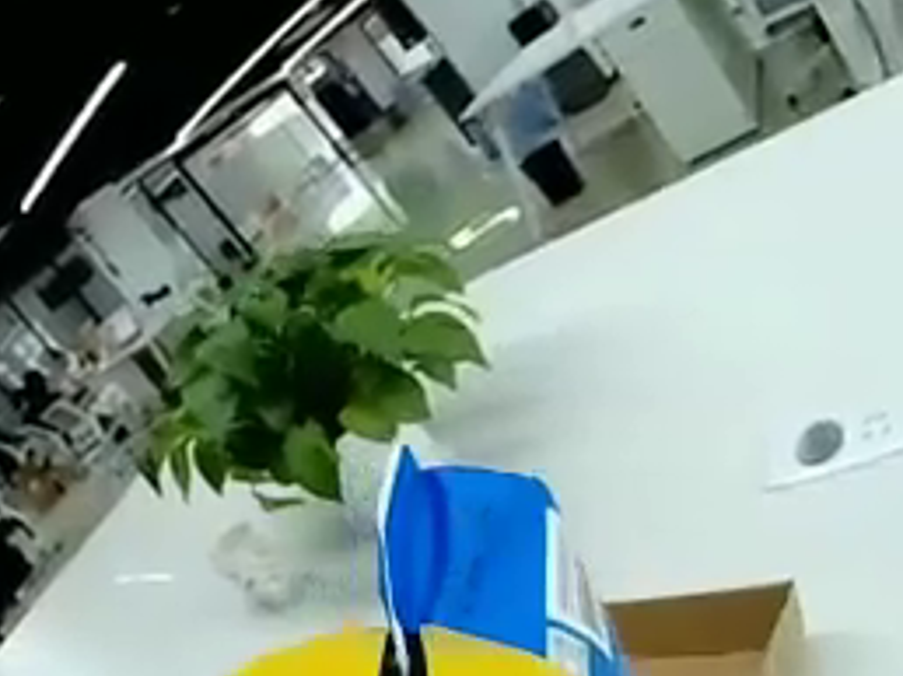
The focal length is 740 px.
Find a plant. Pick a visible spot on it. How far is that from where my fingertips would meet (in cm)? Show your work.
Where the fingertips would meet: pixel (457, 586), depth ≈ 12.8 cm
Plant: pixel (330, 345), depth ≈ 69.8 cm
Ahead = object depth - fingertip depth = 69.8 - 12.8 = 57.0 cm
Right of the fingertips ≈ -7.2 cm
Down from the fingertips ≈ 0.2 cm
Distance = √(ahead² + right² + down²) = √(57.0² + (-7.2)² + 0.2²) = 57.5 cm
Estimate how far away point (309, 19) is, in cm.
567.9
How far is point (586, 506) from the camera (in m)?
0.59
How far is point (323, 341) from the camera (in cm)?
69.5
